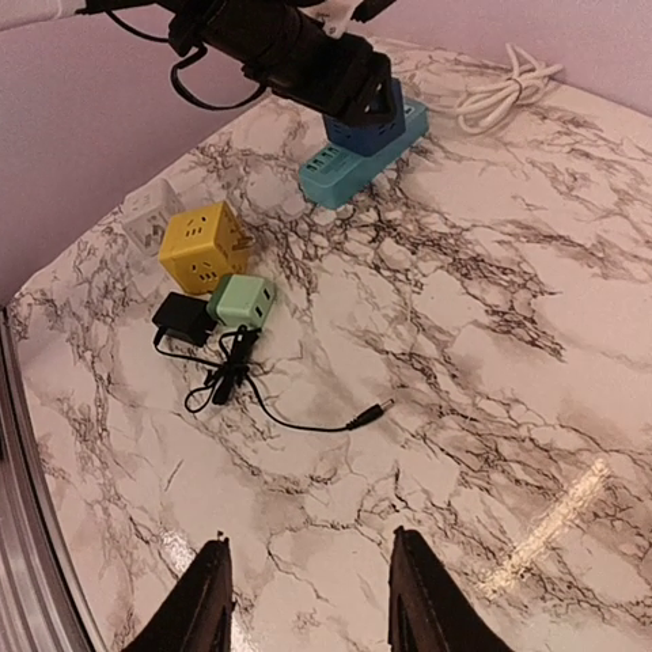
If a tape measure were stretched from the small green cube socket seen at (242, 302) to the blue cube socket seen at (366, 141), which way would it unroll in the image, left or right? Right
Which horizontal direction in the camera image points from the small green cube socket seen at (242, 302) toward the blue cube socket seen at (366, 141): right or left? Right
Which has fewer pixel columns between it and the image's right edge: the yellow cube socket seen at (205, 245) or the teal power strip seen at (334, 175)? The teal power strip
In normalised coordinates running from -1 at the left edge to +1 at the right edge, is the yellow cube socket seen at (205, 245)'s horizontal coordinate negative or positive? Negative
